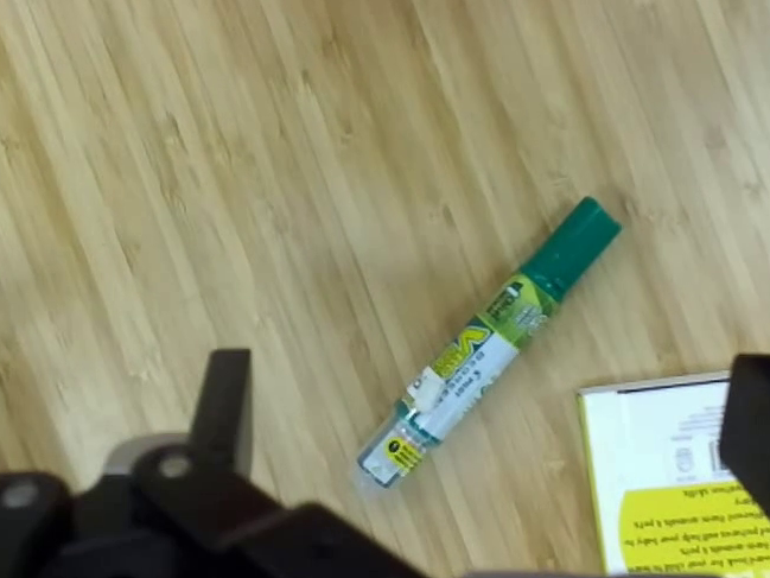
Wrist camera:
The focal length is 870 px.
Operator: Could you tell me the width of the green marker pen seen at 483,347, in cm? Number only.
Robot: 2.0
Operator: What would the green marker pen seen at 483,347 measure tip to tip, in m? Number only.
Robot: 0.127
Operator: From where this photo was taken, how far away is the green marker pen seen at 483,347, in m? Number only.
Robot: 0.306
